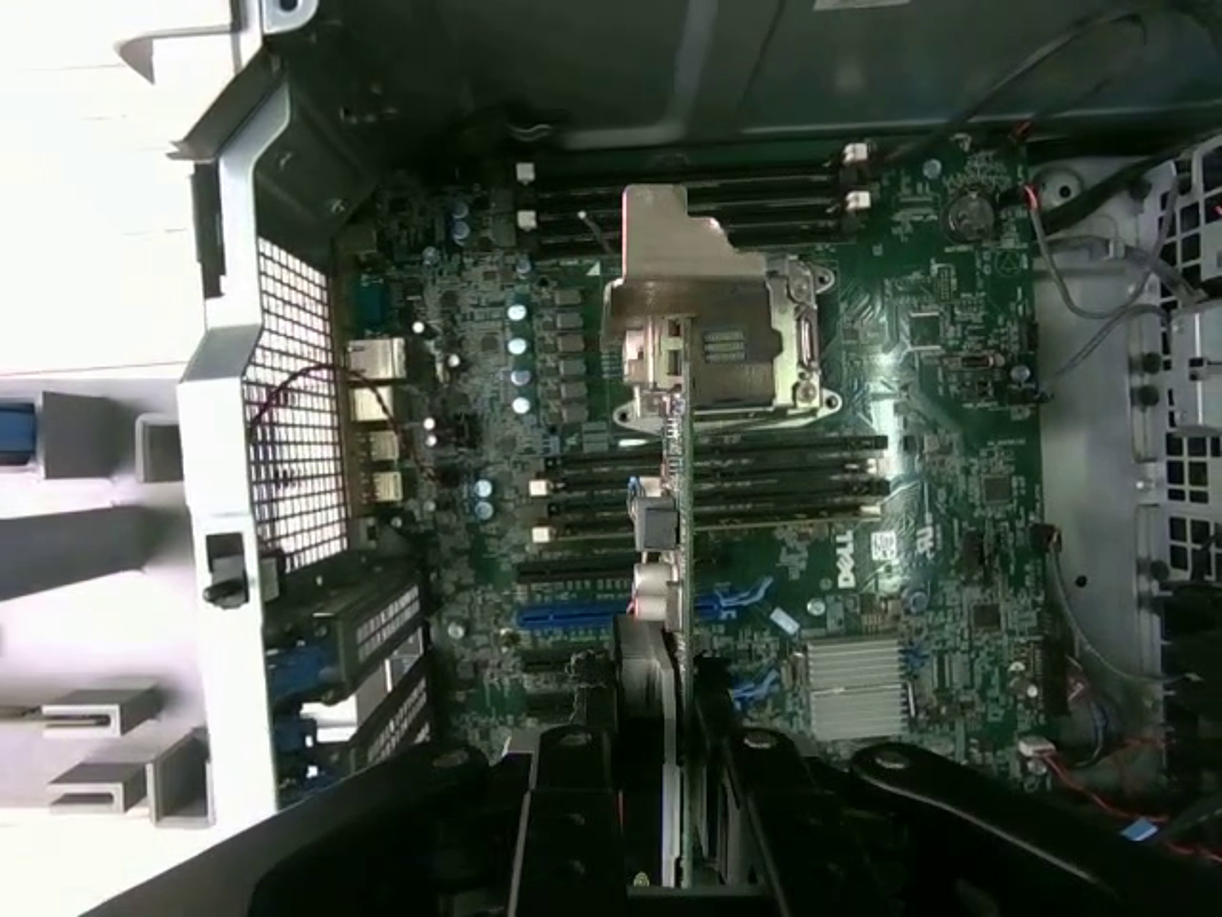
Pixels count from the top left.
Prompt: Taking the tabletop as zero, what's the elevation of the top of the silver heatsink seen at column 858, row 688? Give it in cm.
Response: 1.9

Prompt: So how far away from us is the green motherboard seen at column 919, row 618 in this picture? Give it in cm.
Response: 34.3

